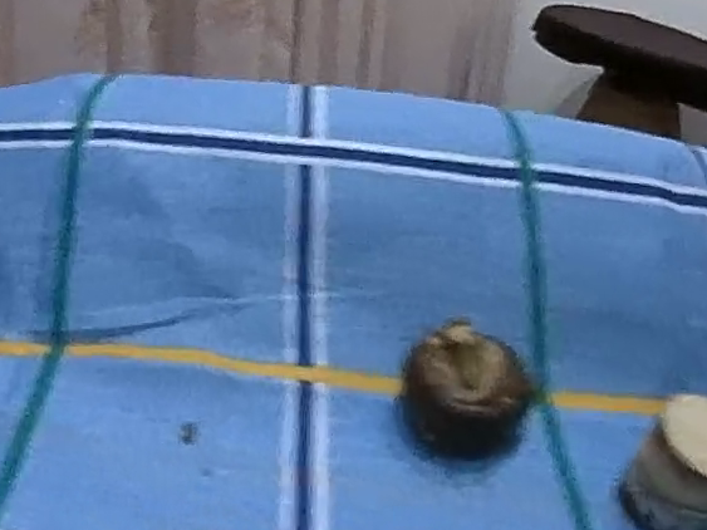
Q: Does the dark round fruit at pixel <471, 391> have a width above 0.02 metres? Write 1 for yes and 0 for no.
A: 1
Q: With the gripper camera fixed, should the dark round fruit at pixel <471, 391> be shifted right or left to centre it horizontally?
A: left
